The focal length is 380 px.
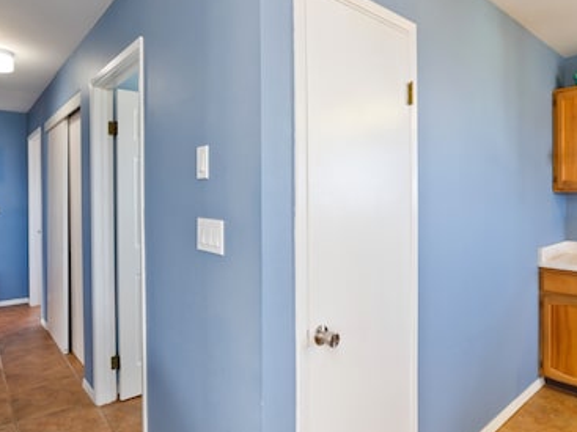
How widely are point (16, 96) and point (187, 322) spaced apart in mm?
4202

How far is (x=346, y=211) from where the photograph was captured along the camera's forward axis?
57.1 inches

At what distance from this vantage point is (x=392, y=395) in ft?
5.49

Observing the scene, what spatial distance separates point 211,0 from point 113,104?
148cm

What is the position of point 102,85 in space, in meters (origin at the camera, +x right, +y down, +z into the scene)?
(-1.24, -0.87, 2.46)

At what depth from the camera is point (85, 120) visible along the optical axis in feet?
8.68

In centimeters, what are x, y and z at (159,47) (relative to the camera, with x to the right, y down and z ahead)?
(-59, -77, 169)

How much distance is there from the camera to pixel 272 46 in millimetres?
1194

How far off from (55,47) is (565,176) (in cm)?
405

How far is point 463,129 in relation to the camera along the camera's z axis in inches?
81.3

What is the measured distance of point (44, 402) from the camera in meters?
2.64

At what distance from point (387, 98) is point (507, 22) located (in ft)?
4.98

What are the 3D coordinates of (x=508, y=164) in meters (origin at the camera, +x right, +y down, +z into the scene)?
(1.38, -0.33, 2.49)

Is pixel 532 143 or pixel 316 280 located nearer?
pixel 316 280

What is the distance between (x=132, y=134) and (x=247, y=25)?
1.74m

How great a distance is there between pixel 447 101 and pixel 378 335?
3.92 feet

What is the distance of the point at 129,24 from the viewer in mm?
1971

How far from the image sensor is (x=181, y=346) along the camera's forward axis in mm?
1628

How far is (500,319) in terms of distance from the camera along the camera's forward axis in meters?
2.45

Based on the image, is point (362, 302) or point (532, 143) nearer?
point (362, 302)

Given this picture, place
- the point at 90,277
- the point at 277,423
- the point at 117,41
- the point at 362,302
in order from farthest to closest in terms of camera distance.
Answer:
1. the point at 90,277
2. the point at 117,41
3. the point at 362,302
4. the point at 277,423

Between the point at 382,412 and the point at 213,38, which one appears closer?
the point at 213,38

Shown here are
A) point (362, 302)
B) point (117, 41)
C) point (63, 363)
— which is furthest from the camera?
point (63, 363)
